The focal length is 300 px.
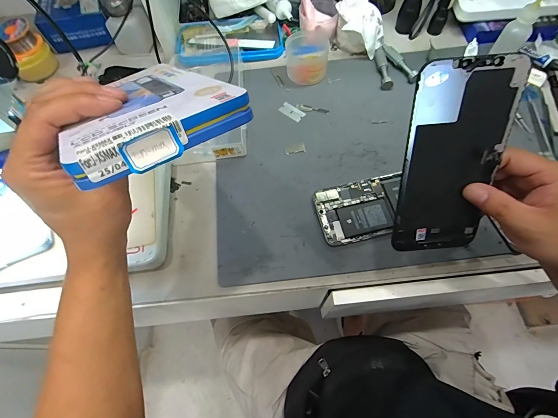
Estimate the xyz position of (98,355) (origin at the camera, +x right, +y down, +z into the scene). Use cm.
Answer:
(-13.5, 11.0, 22.3)

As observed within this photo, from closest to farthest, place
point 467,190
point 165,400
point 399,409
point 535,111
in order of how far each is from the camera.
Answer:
point 467,190 < point 399,409 < point 535,111 < point 165,400

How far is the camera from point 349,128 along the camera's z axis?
42.9cm

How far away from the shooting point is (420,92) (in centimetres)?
20.0

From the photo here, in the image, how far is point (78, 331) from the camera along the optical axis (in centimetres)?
21.8

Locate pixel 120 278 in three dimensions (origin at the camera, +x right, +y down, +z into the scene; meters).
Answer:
(-0.125, 0.055, 0.236)

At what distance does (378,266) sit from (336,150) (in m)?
0.17

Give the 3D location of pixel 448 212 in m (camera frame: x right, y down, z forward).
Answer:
(0.145, 0.003, 0.251)

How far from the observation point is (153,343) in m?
1.07

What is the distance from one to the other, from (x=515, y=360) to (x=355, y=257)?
1.07 meters

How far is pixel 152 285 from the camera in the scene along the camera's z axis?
0.34 meters

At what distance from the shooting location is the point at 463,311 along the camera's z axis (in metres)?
0.57

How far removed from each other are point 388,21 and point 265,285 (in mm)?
516

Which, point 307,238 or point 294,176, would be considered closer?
point 307,238

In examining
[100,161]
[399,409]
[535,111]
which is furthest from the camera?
[535,111]

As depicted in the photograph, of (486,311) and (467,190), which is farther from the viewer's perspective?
(486,311)

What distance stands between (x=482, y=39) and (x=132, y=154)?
22.85 inches

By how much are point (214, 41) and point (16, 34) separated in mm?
296

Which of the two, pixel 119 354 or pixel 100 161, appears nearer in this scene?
pixel 100 161

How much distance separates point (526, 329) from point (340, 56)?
3.825 feet

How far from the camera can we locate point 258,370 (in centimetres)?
50.7

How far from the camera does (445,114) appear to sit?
0.21m

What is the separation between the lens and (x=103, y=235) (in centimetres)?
20.8
